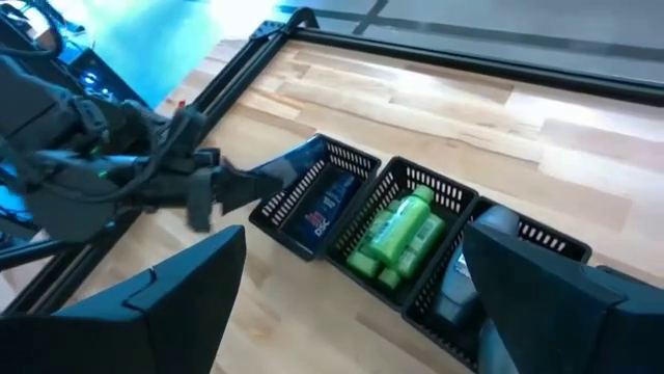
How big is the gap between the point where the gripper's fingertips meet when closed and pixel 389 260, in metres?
0.270

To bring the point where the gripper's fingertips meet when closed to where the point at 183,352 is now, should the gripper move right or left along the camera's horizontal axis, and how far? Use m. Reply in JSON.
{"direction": "left", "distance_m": 0.041}

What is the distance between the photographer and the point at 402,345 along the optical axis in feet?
1.187

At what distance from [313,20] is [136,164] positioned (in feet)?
1.841

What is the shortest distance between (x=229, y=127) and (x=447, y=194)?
0.419m

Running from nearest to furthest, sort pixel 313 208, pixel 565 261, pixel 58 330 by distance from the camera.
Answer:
1. pixel 58 330
2. pixel 565 261
3. pixel 313 208

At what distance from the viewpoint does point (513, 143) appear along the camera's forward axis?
44.7 cm

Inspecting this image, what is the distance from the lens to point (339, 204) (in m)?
0.474

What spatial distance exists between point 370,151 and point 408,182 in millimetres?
95

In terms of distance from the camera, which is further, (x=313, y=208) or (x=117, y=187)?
(x=313, y=208)

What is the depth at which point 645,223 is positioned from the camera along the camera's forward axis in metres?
0.355

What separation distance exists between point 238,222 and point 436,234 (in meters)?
0.289

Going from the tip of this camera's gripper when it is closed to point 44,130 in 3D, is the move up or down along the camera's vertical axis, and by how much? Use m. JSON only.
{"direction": "up", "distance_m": 0.063}

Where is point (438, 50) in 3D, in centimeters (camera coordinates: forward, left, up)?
(55.3, -17.8, 22.4)

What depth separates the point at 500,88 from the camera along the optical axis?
49.8 cm

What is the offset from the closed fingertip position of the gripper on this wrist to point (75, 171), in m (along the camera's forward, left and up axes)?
(0.145, 0.204, 0.030)

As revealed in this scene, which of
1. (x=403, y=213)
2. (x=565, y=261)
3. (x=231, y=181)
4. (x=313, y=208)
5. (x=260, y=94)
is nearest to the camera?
(x=565, y=261)

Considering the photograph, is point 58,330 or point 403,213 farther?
point 403,213

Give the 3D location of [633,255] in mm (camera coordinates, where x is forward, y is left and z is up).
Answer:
(343, -312, -70)

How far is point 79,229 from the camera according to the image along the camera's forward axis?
260mm

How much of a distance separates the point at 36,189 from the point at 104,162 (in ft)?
0.158

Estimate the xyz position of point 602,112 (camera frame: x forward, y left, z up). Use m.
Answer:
(0.434, -0.354, 0.096)

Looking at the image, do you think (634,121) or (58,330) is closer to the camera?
(58,330)

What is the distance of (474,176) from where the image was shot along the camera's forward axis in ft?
1.443

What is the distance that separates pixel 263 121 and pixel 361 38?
0.238m

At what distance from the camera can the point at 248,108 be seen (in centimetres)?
64.5

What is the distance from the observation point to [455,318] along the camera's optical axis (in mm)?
319
